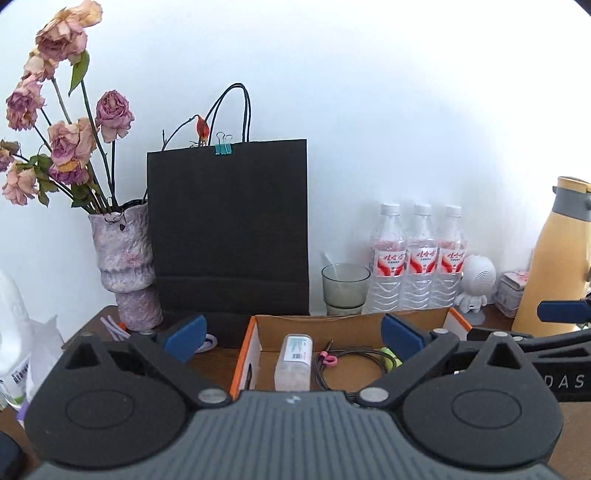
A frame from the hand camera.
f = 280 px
> Looking at this photo, what's the depth of pixel 83,289 in centimeters?
Seen from the camera, pixel 83,289 lies at a depth of 56 cm.
> Find the distance between pixel 116,222 and the camera. (in centimeters)
The range from the camera to pixel 116,222 is 39 cm.
> What is the distance between the camera and pixel 474,156 in centimeters?
By my estimate, pixel 474,156 is 44 cm from the camera.
> Need depth of pixel 276,345 from the camera. (in centimeters)
The z-distance from the camera to pixel 276,345 is 43 cm.
> Say the depth of pixel 471,111. (in centimeters)
Looking through the camera, pixel 471,111 is about 41 cm away.
> Can you tell how far pixel 85,136 is from the camera in centimeters?
The scene depth at pixel 85,136 is 28 cm.
> How far into the scene is pixel 259,377, counting from the camera in centimeters?
From the lens, pixel 259,377 is about 37 cm away.
> From pixel 85,136, how far is pixel 116,222 in centimeters?
The 3D distance between pixel 85,136 and pixel 116,222 comes to 16 cm.
